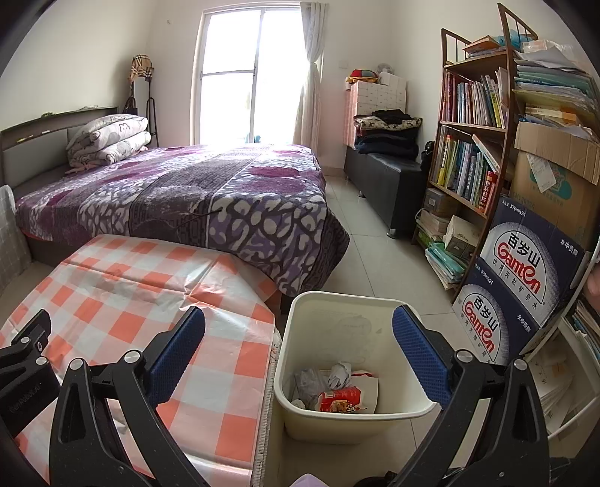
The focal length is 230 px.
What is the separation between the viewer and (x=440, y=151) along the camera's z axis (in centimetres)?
88.6

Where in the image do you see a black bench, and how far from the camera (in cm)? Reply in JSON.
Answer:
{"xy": [386, 176], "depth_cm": 119.1}

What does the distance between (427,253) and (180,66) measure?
3013mm

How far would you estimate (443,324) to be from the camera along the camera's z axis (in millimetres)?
661

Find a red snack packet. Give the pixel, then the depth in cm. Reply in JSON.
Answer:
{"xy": [339, 399], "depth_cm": 35.0}

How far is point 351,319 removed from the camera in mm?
409

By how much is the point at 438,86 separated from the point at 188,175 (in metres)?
1.664

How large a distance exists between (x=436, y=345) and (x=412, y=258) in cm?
109.1

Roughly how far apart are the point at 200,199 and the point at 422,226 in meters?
0.983

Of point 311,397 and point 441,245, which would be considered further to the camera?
point 441,245

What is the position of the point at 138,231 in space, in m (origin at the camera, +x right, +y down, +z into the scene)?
(-0.445, -0.036, 0.523)

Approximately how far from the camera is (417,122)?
1.441m

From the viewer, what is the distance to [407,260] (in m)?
1.023

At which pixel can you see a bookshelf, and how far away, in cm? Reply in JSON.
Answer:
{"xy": [476, 124], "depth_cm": 59.2}

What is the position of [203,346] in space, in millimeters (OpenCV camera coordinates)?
(-133, 141, 277)

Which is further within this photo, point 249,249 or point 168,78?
point 168,78

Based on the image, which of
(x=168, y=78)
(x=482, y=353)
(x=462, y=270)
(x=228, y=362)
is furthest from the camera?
(x=168, y=78)

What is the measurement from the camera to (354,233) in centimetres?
123.6

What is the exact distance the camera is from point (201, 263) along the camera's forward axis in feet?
1.462

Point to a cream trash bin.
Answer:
(356, 414)

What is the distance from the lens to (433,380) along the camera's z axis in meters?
0.064

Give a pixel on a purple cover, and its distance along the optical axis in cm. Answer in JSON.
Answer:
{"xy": [188, 187], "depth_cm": 59.2}
